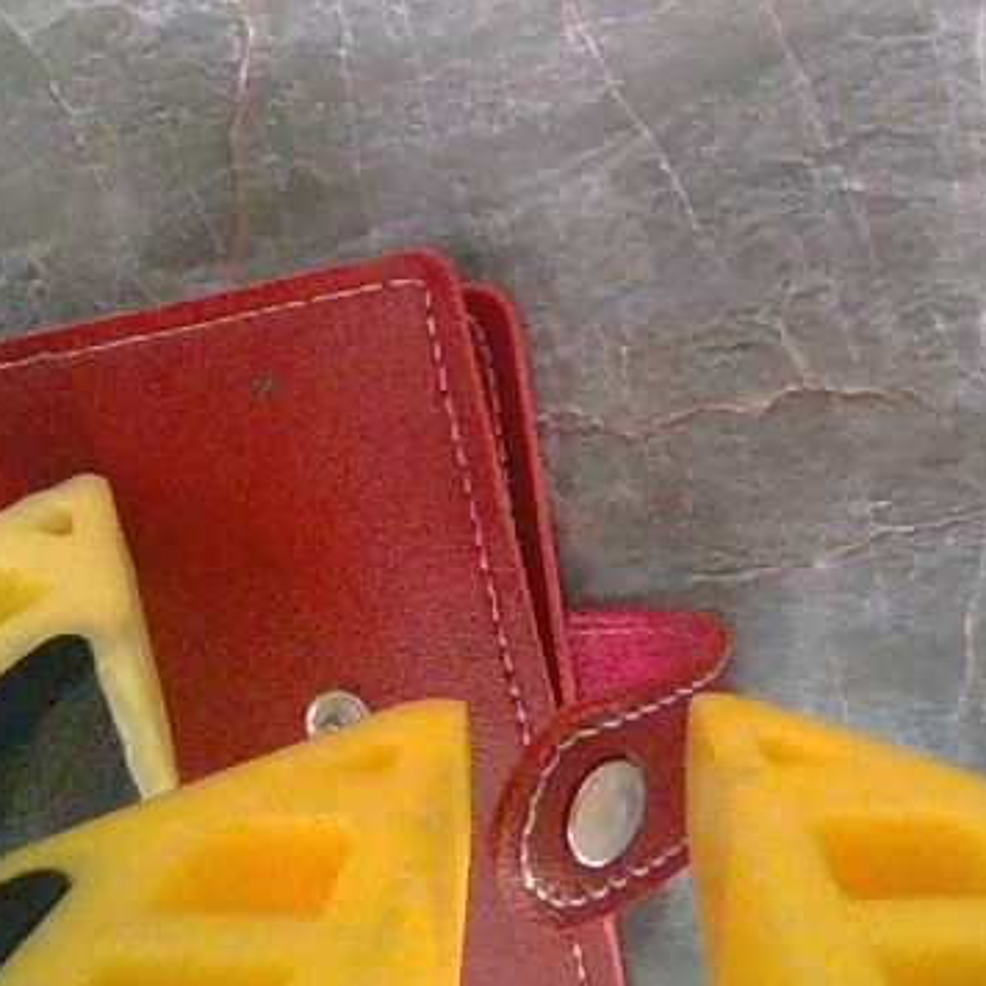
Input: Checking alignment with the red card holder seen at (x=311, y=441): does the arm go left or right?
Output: left
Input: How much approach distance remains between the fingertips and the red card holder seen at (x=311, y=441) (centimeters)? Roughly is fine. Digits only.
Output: 4
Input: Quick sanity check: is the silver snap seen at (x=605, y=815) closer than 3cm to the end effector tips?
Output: Yes.
